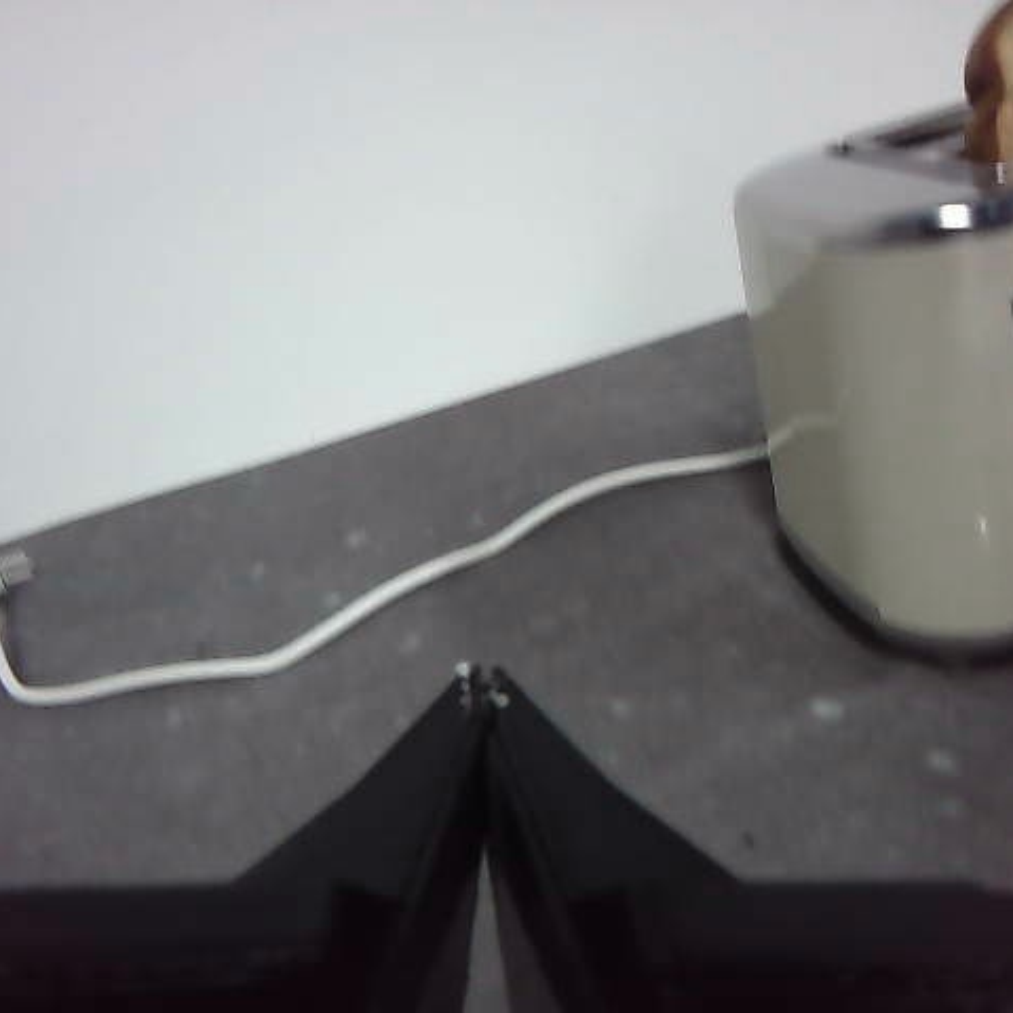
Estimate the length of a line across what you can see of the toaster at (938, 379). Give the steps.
Actual size ≈ 21.9 cm
Endpoints: (938, 110), (938, 644)
Size in pixels = 644 − 110 = 534 px
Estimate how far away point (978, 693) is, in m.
0.352
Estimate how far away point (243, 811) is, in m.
0.403
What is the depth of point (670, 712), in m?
0.386
